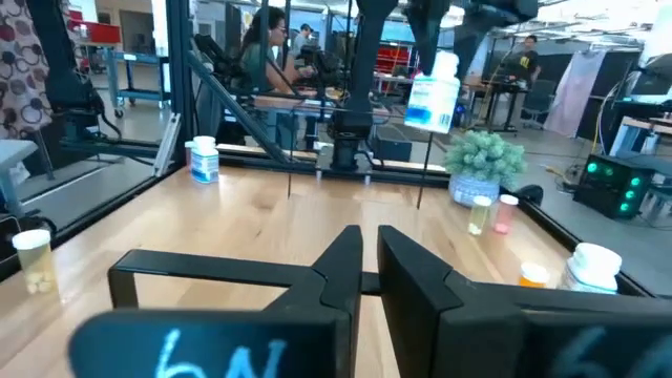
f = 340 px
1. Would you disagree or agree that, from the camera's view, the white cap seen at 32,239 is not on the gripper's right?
agree
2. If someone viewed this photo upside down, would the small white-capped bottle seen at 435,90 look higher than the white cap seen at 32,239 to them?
no
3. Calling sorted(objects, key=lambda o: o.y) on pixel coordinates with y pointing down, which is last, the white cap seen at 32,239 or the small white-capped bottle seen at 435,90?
the white cap
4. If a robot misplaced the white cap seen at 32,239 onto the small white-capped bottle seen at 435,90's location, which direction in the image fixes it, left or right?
left
